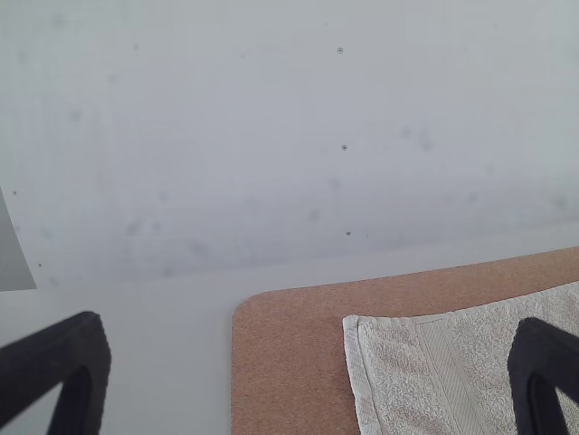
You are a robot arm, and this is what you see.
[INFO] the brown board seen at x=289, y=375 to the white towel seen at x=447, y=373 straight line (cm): 12.2
